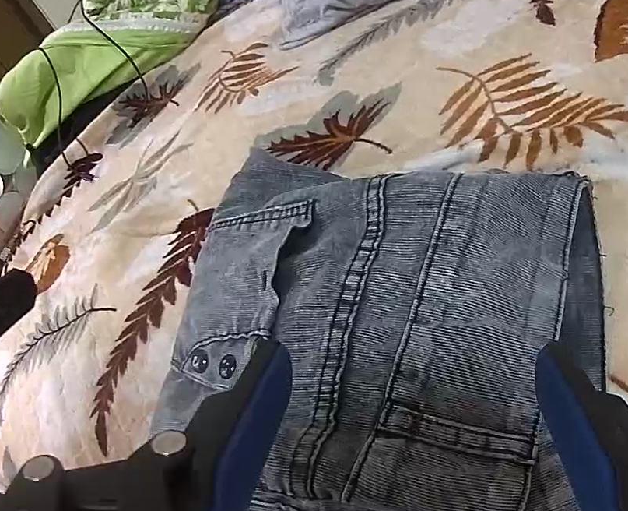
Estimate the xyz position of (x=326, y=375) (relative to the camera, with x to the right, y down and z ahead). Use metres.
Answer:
(0.005, 0.055, 0.216)

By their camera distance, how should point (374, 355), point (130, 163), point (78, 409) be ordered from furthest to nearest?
point (130, 163), point (78, 409), point (374, 355)

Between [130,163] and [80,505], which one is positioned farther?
[130,163]

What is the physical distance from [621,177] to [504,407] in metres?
0.157

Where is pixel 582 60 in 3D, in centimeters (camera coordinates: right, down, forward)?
(20.6, -15.3, 31.0)

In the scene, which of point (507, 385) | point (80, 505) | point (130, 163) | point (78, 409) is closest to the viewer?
point (80, 505)

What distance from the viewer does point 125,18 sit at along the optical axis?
621 mm

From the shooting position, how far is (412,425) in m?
0.186

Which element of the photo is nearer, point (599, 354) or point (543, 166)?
point (599, 354)

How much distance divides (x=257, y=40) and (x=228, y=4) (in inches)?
6.44

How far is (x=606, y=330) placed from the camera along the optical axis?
0.641ft

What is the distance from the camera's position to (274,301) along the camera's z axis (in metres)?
0.250

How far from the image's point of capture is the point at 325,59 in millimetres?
494

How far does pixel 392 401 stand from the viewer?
198mm

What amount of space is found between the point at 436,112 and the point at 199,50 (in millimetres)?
461

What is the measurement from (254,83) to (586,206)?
0.425m

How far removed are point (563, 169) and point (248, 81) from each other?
40.6 cm

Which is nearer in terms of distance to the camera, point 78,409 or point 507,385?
point 507,385

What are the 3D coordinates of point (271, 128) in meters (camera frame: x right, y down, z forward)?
(-0.044, -0.123, 0.460)

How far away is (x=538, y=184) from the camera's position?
8.69 inches

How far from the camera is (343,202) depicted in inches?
10.43

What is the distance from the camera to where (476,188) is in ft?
0.737
